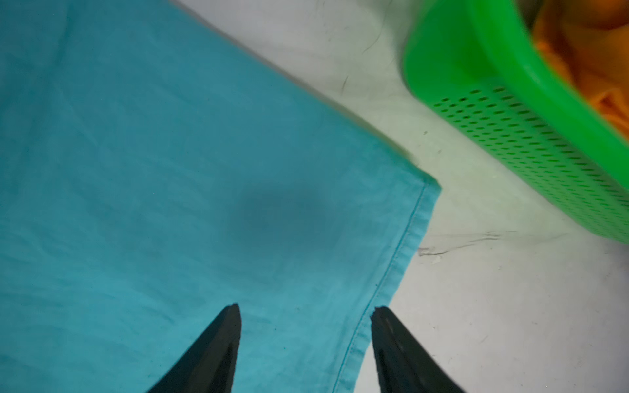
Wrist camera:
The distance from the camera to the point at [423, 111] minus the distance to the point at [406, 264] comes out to 3.7 cm.
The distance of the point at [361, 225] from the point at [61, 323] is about 18.0 cm.
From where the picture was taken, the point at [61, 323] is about 12.0 cm away.
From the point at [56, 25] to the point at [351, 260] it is 21.1 cm.
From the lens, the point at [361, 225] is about 14.7 cm away.
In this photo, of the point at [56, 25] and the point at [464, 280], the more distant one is the point at [464, 280].
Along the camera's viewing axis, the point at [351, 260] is 14.7 cm out.
